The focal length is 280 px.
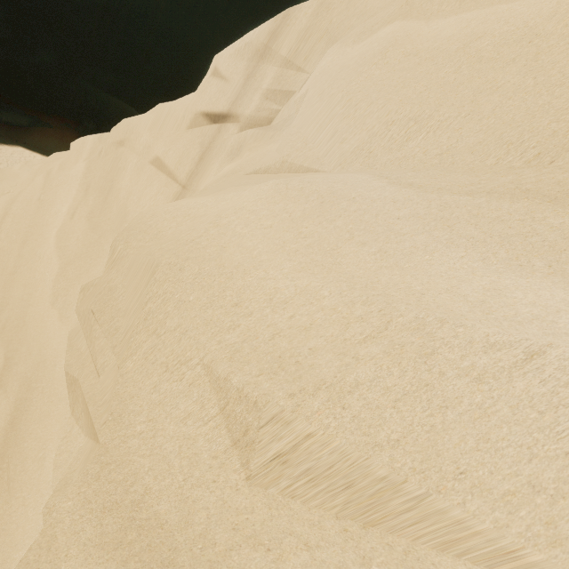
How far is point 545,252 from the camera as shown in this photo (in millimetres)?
1226

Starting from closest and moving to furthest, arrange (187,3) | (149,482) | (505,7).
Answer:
(149,482) < (505,7) < (187,3)

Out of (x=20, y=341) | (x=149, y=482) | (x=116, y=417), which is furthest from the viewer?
(x=20, y=341)

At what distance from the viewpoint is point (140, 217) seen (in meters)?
3.27

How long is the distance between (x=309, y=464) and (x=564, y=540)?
71 cm

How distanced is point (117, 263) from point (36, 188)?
9.68 m

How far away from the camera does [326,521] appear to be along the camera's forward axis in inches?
39.2

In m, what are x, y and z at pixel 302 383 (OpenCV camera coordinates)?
(0.07, 0.38, 1.08)

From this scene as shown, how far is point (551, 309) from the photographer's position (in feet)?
3.20

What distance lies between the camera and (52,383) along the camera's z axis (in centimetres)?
586

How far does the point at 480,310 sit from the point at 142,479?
164 centimetres

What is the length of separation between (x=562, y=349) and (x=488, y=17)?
3538 millimetres

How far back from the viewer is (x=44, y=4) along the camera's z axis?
2348cm

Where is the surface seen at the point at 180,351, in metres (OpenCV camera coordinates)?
(-0.59, 0.38, 1.60)

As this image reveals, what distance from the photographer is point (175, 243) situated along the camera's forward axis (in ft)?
7.00

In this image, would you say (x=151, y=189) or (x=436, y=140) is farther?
(x=151, y=189)

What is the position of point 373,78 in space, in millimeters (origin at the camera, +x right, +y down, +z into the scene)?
(951, -2190, 3027)

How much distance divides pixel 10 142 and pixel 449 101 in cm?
3622

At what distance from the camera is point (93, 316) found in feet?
9.04

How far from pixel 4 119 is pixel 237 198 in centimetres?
3681

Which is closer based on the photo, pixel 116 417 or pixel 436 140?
pixel 116 417

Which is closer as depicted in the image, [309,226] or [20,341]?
[309,226]

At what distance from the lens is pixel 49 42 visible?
25266 mm
